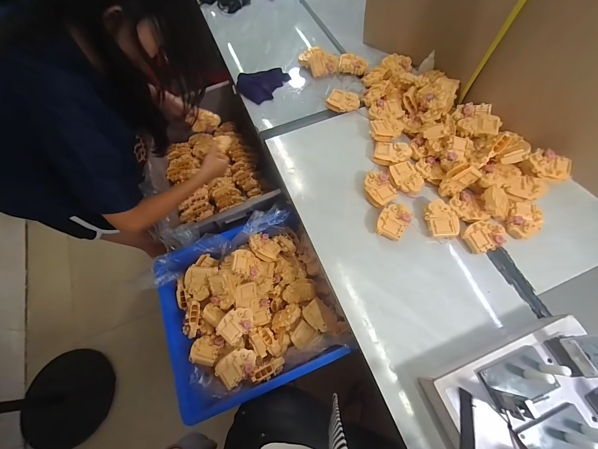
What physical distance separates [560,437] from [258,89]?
105.8 centimetres

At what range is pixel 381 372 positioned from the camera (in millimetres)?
554

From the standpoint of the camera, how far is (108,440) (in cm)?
117.9

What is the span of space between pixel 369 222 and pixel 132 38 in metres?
0.61

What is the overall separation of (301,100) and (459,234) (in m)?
0.62

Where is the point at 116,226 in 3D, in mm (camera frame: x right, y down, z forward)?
(-398, 4, 578)

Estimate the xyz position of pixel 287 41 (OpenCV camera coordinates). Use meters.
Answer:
(-0.043, -0.685, 0.994)

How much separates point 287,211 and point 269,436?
1.666ft

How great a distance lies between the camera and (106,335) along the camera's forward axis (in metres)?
1.25

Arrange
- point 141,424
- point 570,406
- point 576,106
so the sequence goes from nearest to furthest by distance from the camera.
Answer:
point 570,406, point 576,106, point 141,424

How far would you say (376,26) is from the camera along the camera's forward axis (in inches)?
41.31

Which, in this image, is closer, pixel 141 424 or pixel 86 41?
pixel 86 41

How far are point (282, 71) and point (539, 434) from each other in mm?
1119

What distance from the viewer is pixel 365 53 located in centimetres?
97.3

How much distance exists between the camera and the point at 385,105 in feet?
2.59

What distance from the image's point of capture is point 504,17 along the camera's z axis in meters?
0.59

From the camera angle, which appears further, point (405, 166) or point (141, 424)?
point (141, 424)

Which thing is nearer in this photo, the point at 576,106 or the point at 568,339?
the point at 568,339

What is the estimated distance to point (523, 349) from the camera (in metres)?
0.49

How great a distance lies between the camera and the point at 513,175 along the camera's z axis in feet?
2.11

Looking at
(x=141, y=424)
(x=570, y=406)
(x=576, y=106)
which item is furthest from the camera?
(x=141, y=424)

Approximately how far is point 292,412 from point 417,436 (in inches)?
9.62

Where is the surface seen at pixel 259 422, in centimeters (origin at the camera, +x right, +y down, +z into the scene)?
(-7.1, 35.7, 47.6)
